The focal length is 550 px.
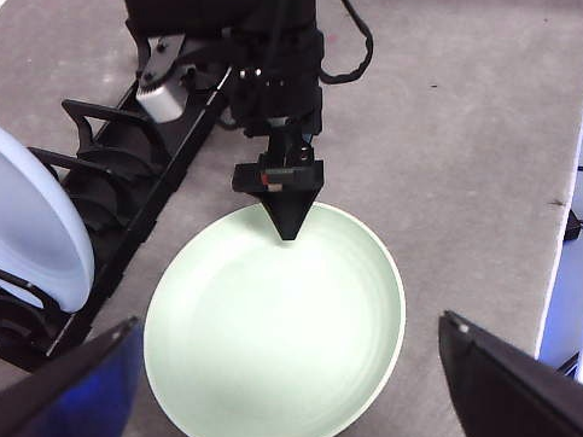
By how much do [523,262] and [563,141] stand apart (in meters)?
0.115

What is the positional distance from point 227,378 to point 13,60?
0.539m

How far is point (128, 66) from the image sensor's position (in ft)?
2.120

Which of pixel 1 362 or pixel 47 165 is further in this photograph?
pixel 47 165

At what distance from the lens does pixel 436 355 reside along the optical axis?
0.385 metres

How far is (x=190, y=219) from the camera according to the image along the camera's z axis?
50.5 centimetres

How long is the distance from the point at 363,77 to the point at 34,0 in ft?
1.722

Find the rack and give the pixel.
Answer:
[127,173]

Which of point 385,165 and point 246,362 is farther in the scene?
point 385,165

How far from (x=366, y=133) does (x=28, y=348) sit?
0.337 meters

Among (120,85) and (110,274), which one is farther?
(120,85)

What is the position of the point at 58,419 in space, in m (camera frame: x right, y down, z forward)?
(-0.039, 0.033, 0.091)

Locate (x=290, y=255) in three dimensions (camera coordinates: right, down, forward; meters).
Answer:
(-0.001, 0.031, 0.453)

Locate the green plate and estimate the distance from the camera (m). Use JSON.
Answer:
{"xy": [272, 343], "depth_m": 0.419}

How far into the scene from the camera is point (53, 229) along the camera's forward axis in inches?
16.82

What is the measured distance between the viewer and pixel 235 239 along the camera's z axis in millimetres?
463

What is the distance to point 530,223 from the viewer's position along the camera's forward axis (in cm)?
41.6

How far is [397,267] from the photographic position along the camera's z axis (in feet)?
1.400

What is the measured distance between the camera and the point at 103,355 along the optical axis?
107 millimetres
